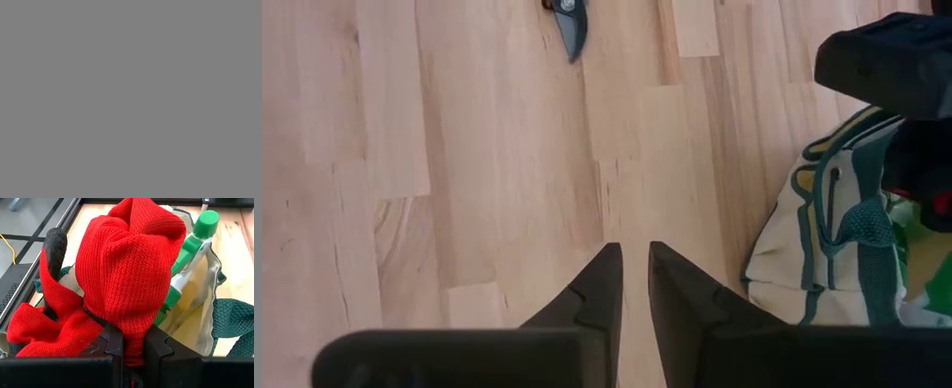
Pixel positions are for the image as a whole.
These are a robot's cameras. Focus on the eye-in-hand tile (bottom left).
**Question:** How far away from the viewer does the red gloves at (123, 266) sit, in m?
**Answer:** It's about 0.078 meters away.

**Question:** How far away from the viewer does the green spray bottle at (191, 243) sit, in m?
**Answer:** It's about 0.114 meters away.

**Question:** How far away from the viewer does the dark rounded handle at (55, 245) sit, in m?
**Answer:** It's about 0.128 meters away.

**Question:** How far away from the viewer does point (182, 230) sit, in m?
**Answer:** It's about 0.091 meters away.

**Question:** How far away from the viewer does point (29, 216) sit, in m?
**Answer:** It's about 1.828 meters away.

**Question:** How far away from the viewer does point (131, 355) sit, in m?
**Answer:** It's about 0.083 meters away.

